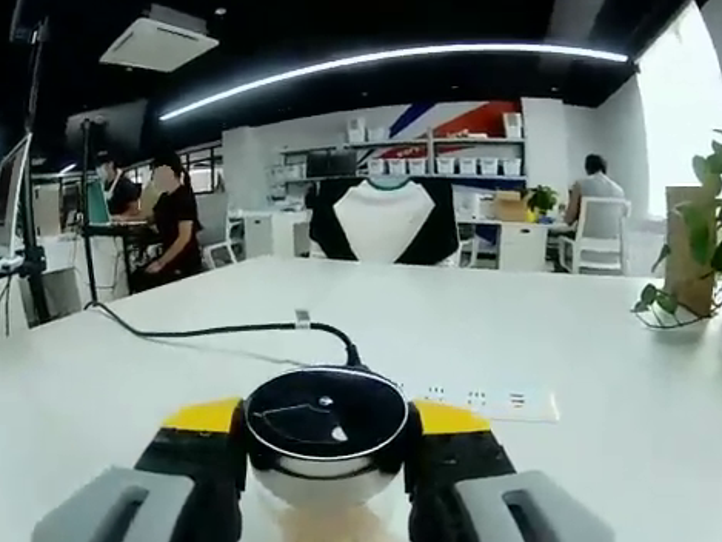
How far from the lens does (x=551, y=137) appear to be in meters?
3.832

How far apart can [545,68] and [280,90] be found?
4117mm

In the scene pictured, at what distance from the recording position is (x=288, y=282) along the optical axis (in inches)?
28.08

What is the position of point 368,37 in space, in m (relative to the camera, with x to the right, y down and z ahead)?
(0.163, -2.643, 3.007)

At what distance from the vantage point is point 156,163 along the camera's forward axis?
1.629m

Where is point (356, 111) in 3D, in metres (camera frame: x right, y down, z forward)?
(-0.028, -2.642, 4.941)

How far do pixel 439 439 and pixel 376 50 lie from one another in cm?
422.9

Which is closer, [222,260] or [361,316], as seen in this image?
[361,316]

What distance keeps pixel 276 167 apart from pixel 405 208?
4.811 m

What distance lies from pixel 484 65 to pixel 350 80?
2089mm

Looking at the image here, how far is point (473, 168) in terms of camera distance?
14.128ft

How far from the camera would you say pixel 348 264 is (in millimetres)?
900

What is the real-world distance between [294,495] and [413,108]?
5.411 m

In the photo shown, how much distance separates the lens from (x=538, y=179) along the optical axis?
3983 millimetres

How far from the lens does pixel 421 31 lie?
283.2 centimetres

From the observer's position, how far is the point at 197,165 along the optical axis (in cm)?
520.3

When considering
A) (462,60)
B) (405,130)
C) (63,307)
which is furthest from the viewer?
(405,130)

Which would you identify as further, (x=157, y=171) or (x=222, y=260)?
(x=222, y=260)

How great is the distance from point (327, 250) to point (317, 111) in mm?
4830

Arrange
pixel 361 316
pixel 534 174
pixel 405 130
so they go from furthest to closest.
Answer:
pixel 405 130 → pixel 534 174 → pixel 361 316

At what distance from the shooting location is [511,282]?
694mm

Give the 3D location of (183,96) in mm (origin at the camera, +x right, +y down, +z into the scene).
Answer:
(-2578, -2611, 3789)

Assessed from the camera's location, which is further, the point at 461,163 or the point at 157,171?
the point at 461,163
